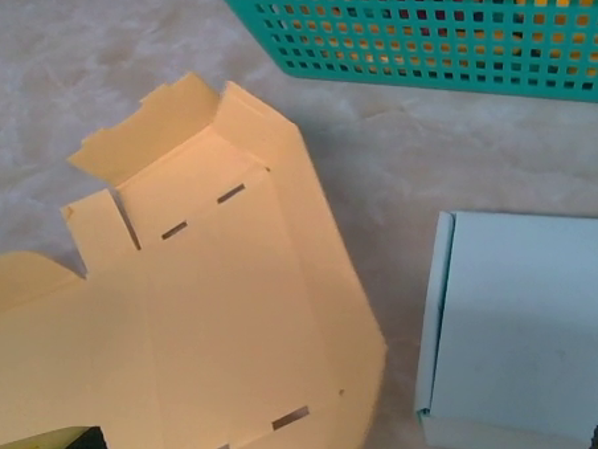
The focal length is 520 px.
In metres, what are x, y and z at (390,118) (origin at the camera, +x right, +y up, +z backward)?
(0.063, 0.072, -0.357)

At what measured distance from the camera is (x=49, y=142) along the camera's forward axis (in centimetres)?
44.4

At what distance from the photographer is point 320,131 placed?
0.369 m

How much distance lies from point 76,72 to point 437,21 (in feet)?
1.122

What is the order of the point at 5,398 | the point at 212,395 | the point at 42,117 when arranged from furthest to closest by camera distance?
the point at 42,117 > the point at 5,398 > the point at 212,395

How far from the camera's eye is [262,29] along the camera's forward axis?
1.182 ft

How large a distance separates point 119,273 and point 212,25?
0.827 feet

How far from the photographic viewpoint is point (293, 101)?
394 millimetres

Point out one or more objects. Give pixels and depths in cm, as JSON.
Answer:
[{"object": "pale blue box", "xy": [585, 331], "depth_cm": 20.2}, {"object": "paper box", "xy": [189, 331], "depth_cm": 29.7}]

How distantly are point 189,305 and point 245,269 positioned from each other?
39mm

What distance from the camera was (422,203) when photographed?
1.020 feet

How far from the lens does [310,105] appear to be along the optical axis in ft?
1.267

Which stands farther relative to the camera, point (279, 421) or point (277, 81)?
point (277, 81)

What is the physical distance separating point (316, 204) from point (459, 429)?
12.5cm

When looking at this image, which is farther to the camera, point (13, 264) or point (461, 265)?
point (13, 264)

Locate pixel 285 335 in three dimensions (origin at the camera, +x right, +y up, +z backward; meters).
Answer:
(-0.007, -0.058, -0.270)

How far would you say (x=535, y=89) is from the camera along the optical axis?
0.321 metres

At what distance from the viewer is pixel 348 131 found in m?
0.361
